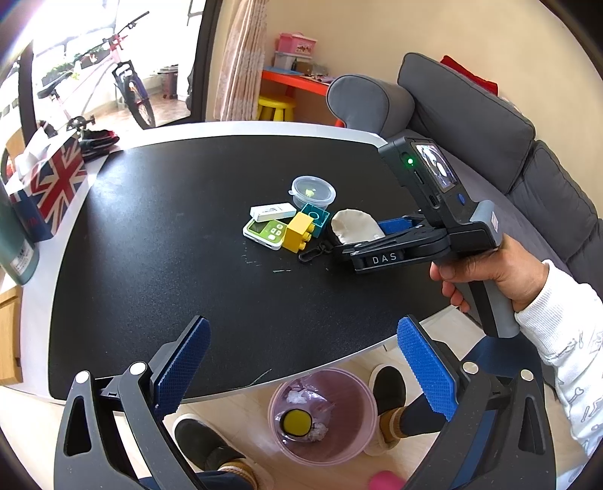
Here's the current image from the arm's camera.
**Which of these two is further from the camera: the surface at x=238, y=182, the surface at x=136, y=206?**
surface at x=238, y=182

**Say which is nearer to the lens: the surface at x=323, y=307 or the surface at x=339, y=403.**
surface at x=323, y=307

**Estimate the distance from the camera to the surface at x=252, y=365. Measure in mm. Just the number.**
172

**How far away does the surface at x=428, y=302 sit from the point where this was shot in mm? Just the number.**
257

